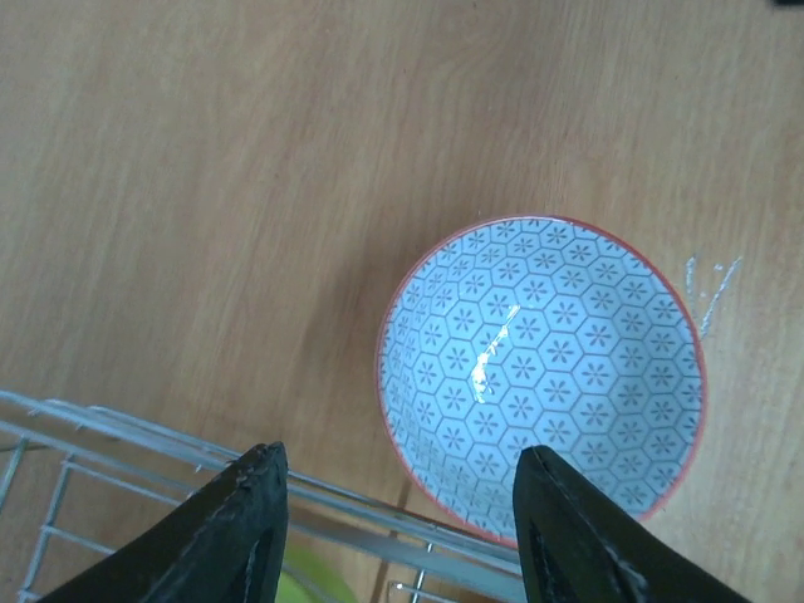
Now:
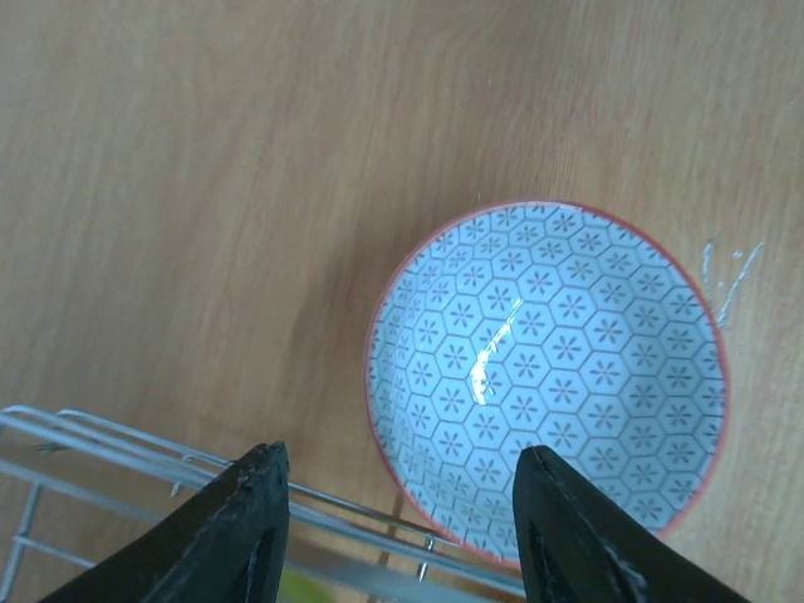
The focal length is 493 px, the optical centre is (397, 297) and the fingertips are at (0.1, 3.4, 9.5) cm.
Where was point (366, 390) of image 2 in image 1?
[378, 383]
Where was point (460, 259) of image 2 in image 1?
[462, 268]
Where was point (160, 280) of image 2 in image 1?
[180, 288]
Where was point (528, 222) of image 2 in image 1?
[524, 235]
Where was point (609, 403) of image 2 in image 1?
[600, 402]
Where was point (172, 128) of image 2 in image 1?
[195, 148]
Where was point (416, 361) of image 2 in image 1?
[421, 361]
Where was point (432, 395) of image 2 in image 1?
[436, 393]
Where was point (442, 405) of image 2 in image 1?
[445, 402]
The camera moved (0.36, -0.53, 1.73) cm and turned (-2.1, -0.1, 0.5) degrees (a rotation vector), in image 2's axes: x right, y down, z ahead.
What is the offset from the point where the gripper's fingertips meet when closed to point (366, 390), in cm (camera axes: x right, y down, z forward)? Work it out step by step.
In image 1: (378, 383)
Lens distortion: small
Without the rotation = (378, 383) rotated by (2.1, 0.1, -0.5) degrees = (380, 365)
Parallax in y = 365 - 390 = -25 px
Pixels from centre = 365 - 297 = 68 px
Depth = (focal length * move down - pixels from centre * move ahead) / parallax = (493 * (-0.53) - 68 * 1.73) / (-25) = (-261.29 - 117.64) / (-25) = -378.93 / (-25) = 15.2 cm
Right of the camera = (x - centre x) * depth / focal length = (366 - 397) * 15.2 / 493 = -1.0 cm
Down from the camera = (y - centre y) * depth / focal length = (390 - 297) * 15.2 / 493 = 2.9 cm
From the fingertips = (right, down, depth) - fingertips = (-1.0, 2.9, 15.2) - (0.1, 3.4, 9.5) = (-1.1, -0.5, 5.7) cm
Is that point where the fingertips would close? no
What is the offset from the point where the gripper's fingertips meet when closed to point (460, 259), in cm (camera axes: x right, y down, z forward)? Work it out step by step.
In image 1: (462, 268)
Lens distortion: small, but the point shifts too little to triangulate reliably
Estimated depth ~ 17.8 cm
Right of the camera = (x - centre x) * depth / focal length = (460 - 397) * 17.8 / 493 = 2.3 cm
Down from the camera = (y - centre y) * depth / focal length = (259 - 297) * 17.8 / 493 = -1.4 cm
From the fingertips = (right, down, depth) - fingertips = (2.3, -1.4, 17.8) - (0.1, 3.4, 9.5) = (2.2, -4.8, 8.3) cm
Is that point where the fingertips would close? no
